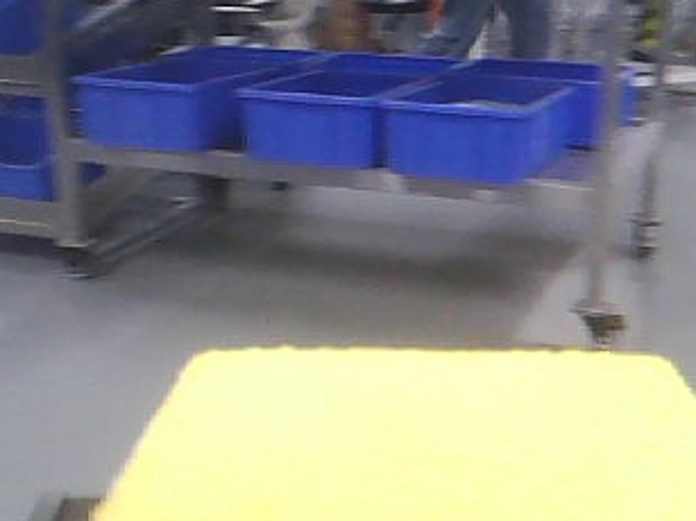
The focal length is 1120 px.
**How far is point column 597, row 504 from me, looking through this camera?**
about 79 millimetres

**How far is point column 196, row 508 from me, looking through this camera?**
about 80 millimetres

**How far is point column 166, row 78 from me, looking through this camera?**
about 3038 millimetres

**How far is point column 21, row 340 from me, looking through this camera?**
about 2655 millimetres

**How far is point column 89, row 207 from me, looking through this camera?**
about 3004 millimetres

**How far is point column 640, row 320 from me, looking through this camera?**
about 2645 millimetres

